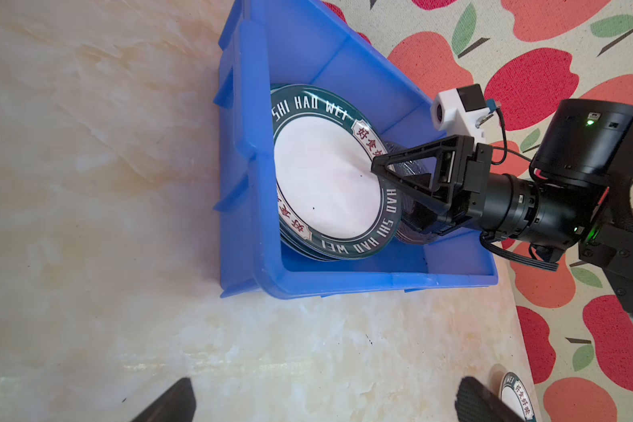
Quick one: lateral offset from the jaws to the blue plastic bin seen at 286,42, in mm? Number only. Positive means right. -36
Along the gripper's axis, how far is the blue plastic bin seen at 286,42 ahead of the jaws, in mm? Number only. 251
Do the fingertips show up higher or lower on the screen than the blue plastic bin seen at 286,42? lower
